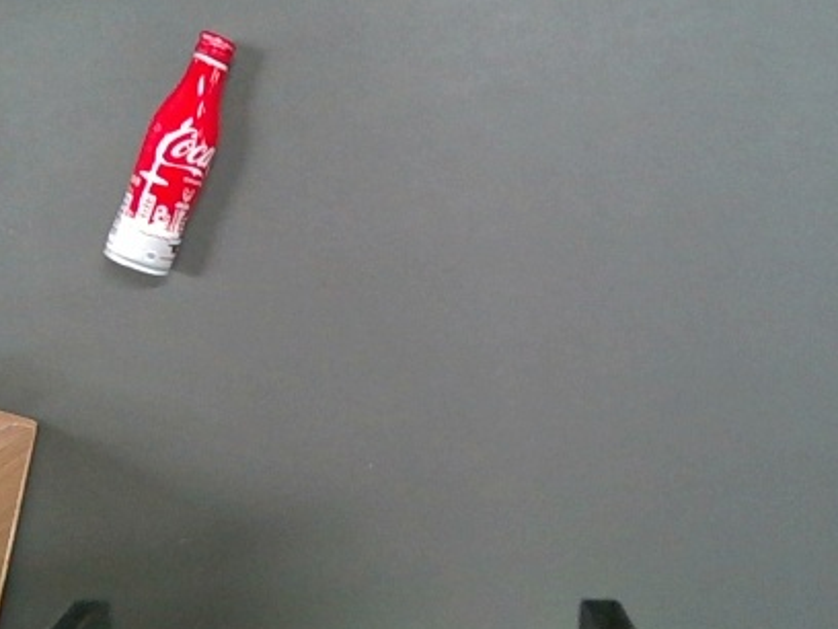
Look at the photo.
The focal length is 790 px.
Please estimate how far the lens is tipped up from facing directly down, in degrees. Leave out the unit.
8
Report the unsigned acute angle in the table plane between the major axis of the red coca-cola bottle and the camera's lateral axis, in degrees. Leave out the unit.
67
